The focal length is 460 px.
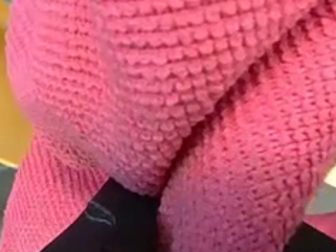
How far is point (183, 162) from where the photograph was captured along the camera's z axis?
7.7 cm

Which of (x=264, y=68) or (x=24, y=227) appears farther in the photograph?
(x=24, y=227)

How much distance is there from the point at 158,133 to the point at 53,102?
0.024 meters

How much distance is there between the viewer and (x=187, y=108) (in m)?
0.071

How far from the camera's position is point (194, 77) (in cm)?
6.9

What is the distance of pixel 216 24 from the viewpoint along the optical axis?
65mm

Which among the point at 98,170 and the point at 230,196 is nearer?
the point at 230,196

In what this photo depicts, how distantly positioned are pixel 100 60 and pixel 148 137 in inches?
0.61

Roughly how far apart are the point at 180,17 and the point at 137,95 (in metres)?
0.014

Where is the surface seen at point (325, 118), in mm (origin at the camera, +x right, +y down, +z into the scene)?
(24, -1, 71)

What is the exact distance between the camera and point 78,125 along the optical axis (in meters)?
0.085

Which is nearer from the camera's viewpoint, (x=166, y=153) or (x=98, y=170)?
(x=166, y=153)

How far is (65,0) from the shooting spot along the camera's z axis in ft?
0.251

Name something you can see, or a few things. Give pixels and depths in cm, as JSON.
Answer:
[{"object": "pink towel", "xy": [219, 24], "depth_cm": 6.5}]

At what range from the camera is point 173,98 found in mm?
70

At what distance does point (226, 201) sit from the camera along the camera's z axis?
70mm

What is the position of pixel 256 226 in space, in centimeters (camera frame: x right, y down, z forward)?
(1.2, 1.4, 6.8)
